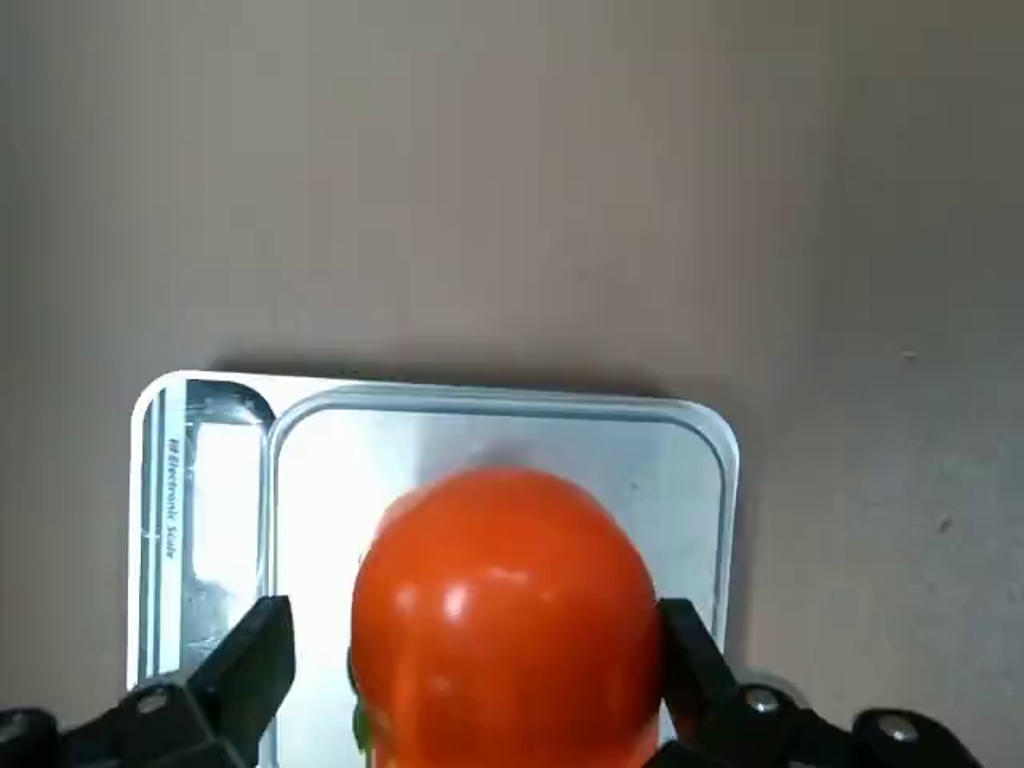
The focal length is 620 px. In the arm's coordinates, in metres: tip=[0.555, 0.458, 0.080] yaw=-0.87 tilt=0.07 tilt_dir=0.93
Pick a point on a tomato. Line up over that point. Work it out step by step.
Tomato: at (504, 624)
Where the gripper would land: (479, 603)
Offset right in the image: about 0.008 m
Offset up in the image: about 0.011 m (measured in the arm's xy plane; from this camera angle, the point appears below the landing spot)
Image right, in the arm's axes = (cos(yaw), sin(yaw)) = (cos(-0.87), sin(-0.87)) = (0.645, -0.764)
Image up, in the arm's axes = (-sin(yaw), cos(yaw)) = (0.764, 0.645)
Move = offset right * image right + offset up * image up = 0.008 * (0.645, -0.764) + 0.011 * (0.764, 0.645) = (0.014, 0.001) m
Goal = tip + move = (0.555, 0.458) + (0.014, 0.001) = (0.569, 0.459) m
Length of the move = sqrt(0.014^2 + 0.001^2) = 0.014 m
Lined up already (within 0.02 m)? 0.014 < 0.02, so yes
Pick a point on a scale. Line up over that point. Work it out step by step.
Scale: at (327, 496)
Where the gripper would land: (479, 603)
Offset right in the image: about -0.050 m
Offset up in the image: about 0.018 m
Image right, in the arm's axes = (cos(yaw), sin(yaw)) = (cos(-0.87), sin(-0.87)) = (0.645, -0.764)
Image up, in the arm's axes = (-sin(yaw), cos(yaw)) = (0.764, 0.645)
Move = offset right * image right + offset up * image up = -0.050 * (0.645, -0.764) + 0.018 * (0.764, 0.645) = (-0.018, 0.050) m
Goal = tip + move = (0.555, 0.458) + (-0.018, 0.050) = (0.537, 0.508) m
Length of the move = sqrt((-0.018)^2 + 0.050^2) = 0.053 m
Lined up already (within 0.02 m)? 0.053 >= 0.02, so no
